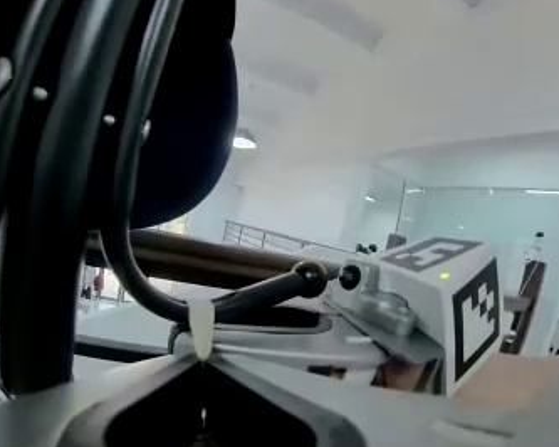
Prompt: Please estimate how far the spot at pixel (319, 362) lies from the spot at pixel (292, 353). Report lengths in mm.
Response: Close to 13 mm.

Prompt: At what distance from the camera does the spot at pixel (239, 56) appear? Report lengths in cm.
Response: The camera is 352.0 cm from the spot at pixel (239, 56).

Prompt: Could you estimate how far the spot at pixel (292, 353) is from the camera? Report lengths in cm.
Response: Approximately 10.8 cm.

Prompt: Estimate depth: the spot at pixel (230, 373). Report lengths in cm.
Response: The spot at pixel (230, 373) sits about 8.3 cm away.

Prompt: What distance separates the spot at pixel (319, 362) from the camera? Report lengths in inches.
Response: Depth: 4.3 in.

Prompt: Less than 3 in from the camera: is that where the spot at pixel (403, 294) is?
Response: No.

